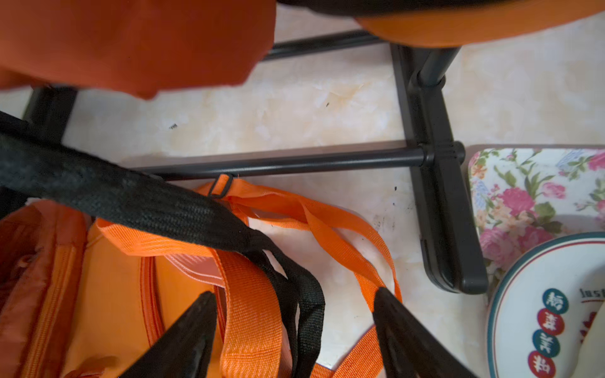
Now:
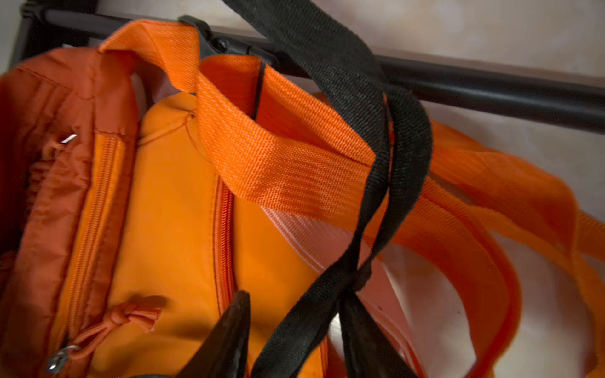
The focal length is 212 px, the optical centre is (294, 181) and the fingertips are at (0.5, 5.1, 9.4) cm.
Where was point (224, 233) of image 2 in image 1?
[149, 287]
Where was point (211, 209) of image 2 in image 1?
[138, 273]
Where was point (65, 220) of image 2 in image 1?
[27, 314]
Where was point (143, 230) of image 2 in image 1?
[89, 307]
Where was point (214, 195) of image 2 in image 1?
[140, 263]
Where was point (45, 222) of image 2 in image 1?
[10, 322]
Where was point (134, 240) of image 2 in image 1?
[82, 318]
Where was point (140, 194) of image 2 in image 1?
[87, 281]
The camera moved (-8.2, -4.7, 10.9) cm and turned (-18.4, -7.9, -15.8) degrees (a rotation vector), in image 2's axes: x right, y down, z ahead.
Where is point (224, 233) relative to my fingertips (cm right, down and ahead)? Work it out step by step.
In image 1: (149, 287)
Lens distortion: small, but non-square pixels can throw off triangulation
Depth by eye ≈ 14.4 cm
Right of the camera ≈ -4.8 cm
Down from the camera ≈ 3.3 cm
Offset = (right, down, depth) - fingertips = (-4.8, 3.3, 14.4) - (0.5, 5.1, 9.4) = (-5.3, -1.8, 5.0) cm
If I closed now, would that point be between the fingertips? no
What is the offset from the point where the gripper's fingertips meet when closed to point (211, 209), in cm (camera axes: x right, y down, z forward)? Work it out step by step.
In image 1: (138, 273)
Lens distortion: small, but non-square pixels can throw off triangulation
Depth by eye ≈ 14.3 cm
Right of the camera = (x - centre x) · depth / focal length = (211 - 294) · 14.3 / 212 = -5.6 cm
Down from the camera = (y - centre y) · depth / focal length = (209 - 181) · 14.3 / 212 = 1.9 cm
Offset = (right, down, depth) - fingertips = (-5.6, 1.9, 14.3) - (0.5, 5.1, 9.4) = (-6.1, -3.2, 4.9) cm
If I closed now, would that point be between the fingertips? no
